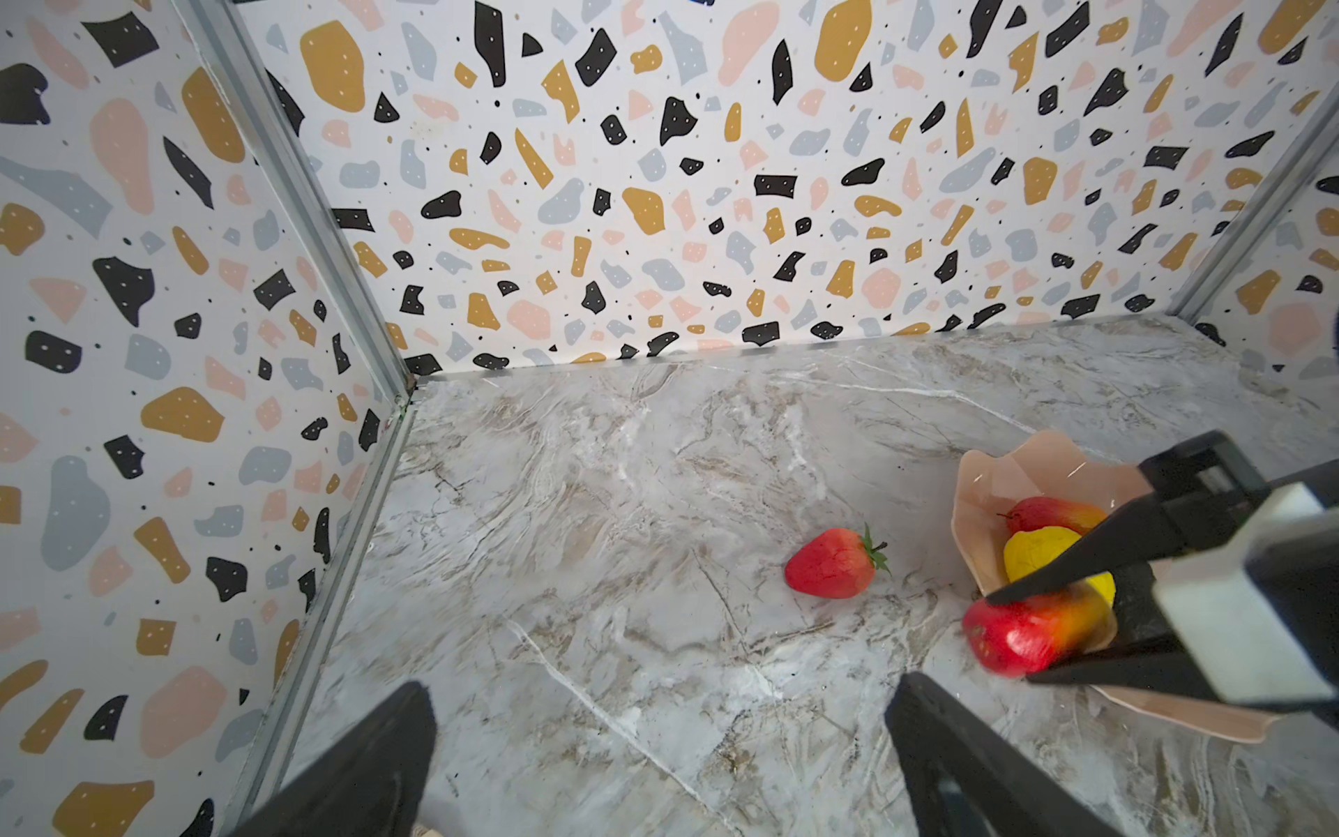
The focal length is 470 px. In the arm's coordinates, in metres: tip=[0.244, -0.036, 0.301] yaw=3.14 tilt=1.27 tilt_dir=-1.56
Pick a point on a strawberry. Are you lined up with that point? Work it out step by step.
Strawberry: at (830, 570)
Spot straight below the gripper: below the picture
Gap right in the picture ≈ 0.142 m
Gap up in the picture ≈ 0.181 m
Picture right, in the arm's axes = (cos(yaw), sin(yaw)) = (cos(3.14), sin(3.14)) = (-1.000, 0.002)
Picture up, in the arm's axes = (-sin(yaw), cos(yaw)) = (-0.002, -1.000)
Move = gap right × picture right + gap up × picture up = 0.142 × (-1.000, 0.002) + 0.181 × (-0.002, -1.000) = (-0.142, -0.181) m
Target = tip + move = (0.244, -0.036) + (-0.142, -0.181) = (0.102, -0.217) m
Distance to move = √((-0.142)² + (-0.181)²) = 0.230 m
Lined up (within 0.02 m)? 0.230 ≥ 0.02, so no
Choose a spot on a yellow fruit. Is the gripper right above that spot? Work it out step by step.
Yellow fruit: at (1034, 547)
Spot straight below the gripper: below the picture
Gap right in the picture ≈ 0.306 m
Gap up in the picture ≈ 0.184 m
Picture right, in the arm's axes = (cos(yaw), sin(yaw)) = (cos(3.14), sin(3.14)) = (-1.000, 0.002)
Picture up, in the arm's axes = (-sin(yaw), cos(yaw)) = (-0.002, -1.000)
Move = gap right × picture right + gap up × picture up = 0.306 × (-1.000, 0.002) + 0.184 × (-0.002, -1.000) = (-0.306, -0.183) m
Target = tip + move = (0.244, -0.036) + (-0.306, -0.183) = (-0.062, -0.219) m
Distance to move = √((-0.306)² + (-0.183)²) = 0.357 m
Lined up (within 0.02 m)? 0.357 ≥ 0.02, so no
